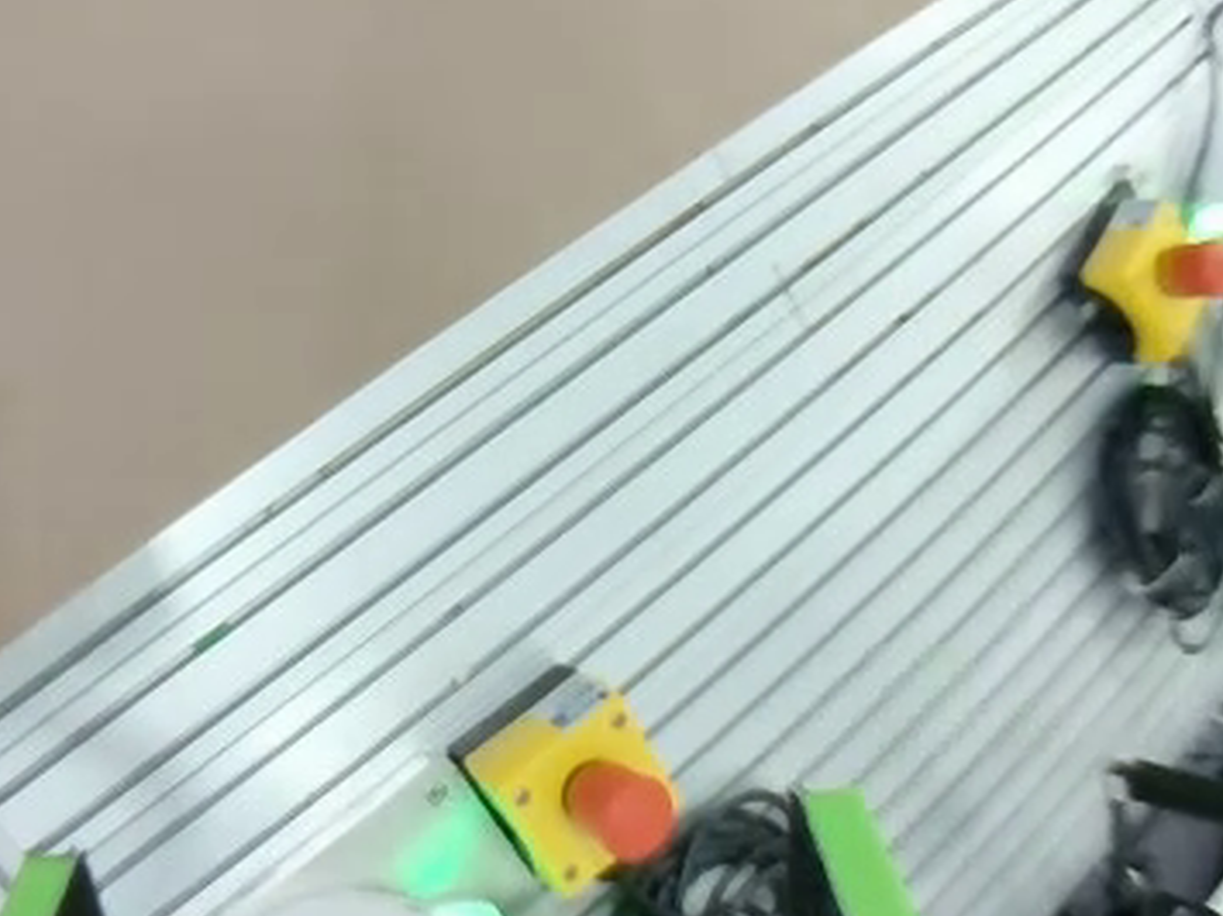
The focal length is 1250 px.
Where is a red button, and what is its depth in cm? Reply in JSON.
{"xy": [625, 807], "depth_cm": 52.0}
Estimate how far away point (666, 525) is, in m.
0.628
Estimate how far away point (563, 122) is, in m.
0.431
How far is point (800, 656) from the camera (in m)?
0.672
